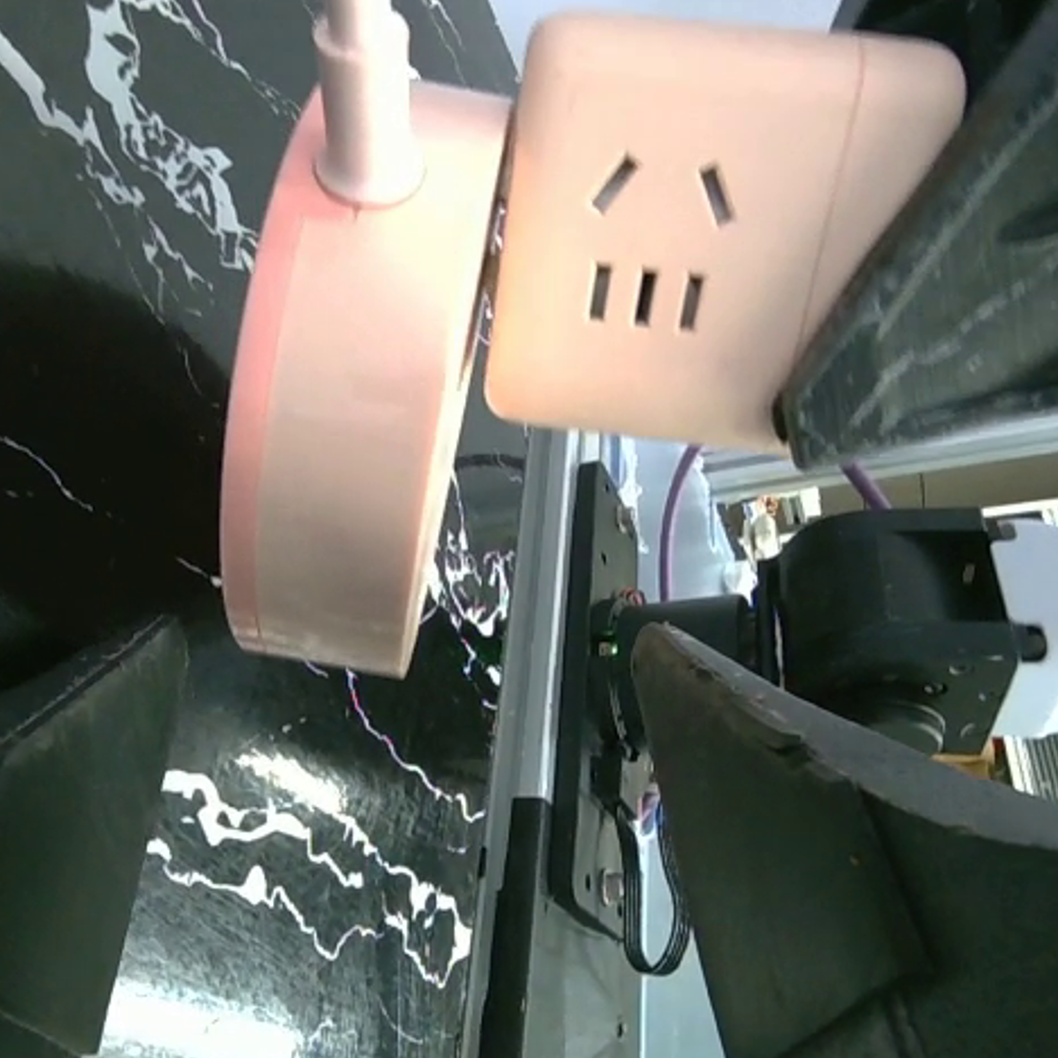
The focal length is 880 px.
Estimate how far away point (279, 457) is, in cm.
11.1
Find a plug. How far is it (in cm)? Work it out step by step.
Position in the image: (713, 175)
Endpoints: (508, 211), (868, 249)
Size in pixels = sqrt((868 - 508)^2 + (249 - 211)^2) = 362 px
True size ≈ 4.7 cm
Distance = focal length * true size / size in pixels = 880 * 4.7 / 362 = 11.4 cm
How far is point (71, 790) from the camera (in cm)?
10.2
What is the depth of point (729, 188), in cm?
11.4
